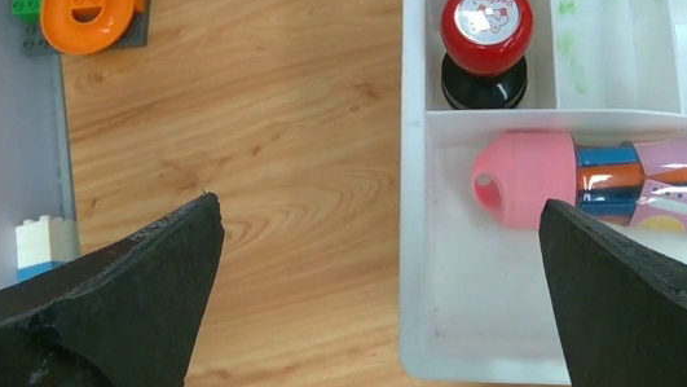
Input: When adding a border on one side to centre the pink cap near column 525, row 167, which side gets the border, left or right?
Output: right
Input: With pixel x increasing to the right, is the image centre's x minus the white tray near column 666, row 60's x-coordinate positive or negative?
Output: negative
